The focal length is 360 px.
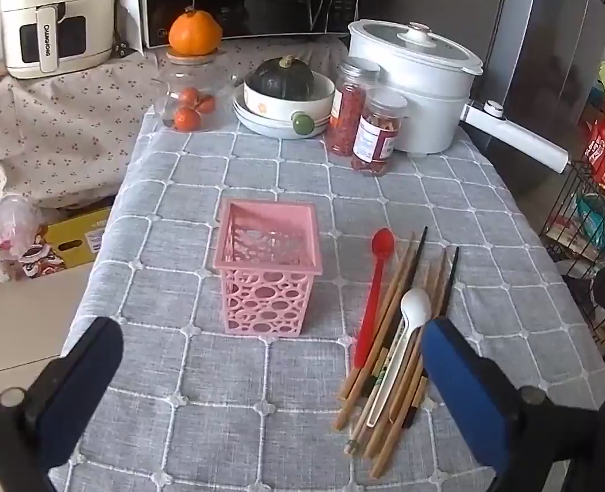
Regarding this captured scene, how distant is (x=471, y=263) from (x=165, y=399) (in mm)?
375

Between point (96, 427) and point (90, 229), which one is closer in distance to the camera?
point (96, 427)

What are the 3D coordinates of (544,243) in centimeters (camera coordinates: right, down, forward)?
(47.4, 0.4, 58.1)

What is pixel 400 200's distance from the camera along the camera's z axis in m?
0.484

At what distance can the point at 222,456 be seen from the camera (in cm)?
23.4

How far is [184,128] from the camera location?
52.6 cm

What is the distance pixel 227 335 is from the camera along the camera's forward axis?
0.313m

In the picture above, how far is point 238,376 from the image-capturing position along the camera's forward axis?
0.286 meters

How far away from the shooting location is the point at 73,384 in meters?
0.070

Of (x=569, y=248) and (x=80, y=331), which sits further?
(x=569, y=248)

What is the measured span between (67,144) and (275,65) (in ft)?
1.388

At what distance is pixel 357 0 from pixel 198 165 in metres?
0.513

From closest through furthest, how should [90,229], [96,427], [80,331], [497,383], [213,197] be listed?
1. [497,383]
2. [96,427]
3. [80,331]
4. [213,197]
5. [90,229]

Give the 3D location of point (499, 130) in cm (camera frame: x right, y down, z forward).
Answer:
(32.9, -18.1, 50.2)

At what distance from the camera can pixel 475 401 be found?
3.07 inches

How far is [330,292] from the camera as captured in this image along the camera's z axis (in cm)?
36.4

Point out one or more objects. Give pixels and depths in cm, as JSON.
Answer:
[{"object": "pink perforated utensil holder", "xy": [267, 268], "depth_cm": 24.8}, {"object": "white spoon", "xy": [416, 307], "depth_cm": 33.6}, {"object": "red spoon", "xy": [373, 296], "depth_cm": 35.4}, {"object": "grey checked tablecloth", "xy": [228, 464], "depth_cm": 23.0}]

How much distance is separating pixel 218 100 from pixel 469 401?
0.605m
